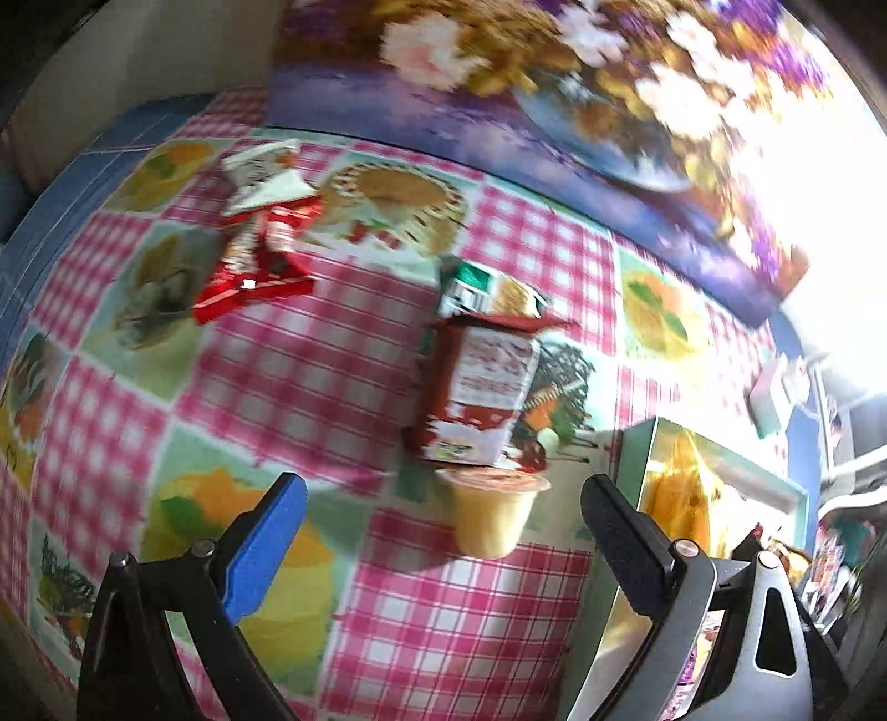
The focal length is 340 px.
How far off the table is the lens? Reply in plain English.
It's 16.5 cm up.
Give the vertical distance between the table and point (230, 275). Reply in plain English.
It's 3.0 cm up.
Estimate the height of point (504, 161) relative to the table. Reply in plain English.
Its height is 1.7 cm.
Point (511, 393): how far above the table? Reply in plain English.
It's 4.2 cm up.
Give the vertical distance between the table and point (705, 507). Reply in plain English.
It's 4.6 cm up.
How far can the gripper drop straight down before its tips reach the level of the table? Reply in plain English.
The drop is 3.3 cm.
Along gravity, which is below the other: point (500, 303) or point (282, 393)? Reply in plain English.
Point (282, 393) is lower.
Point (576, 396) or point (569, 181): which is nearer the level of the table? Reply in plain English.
It's point (576, 396).
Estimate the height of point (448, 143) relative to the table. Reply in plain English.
It's 1.6 cm up.
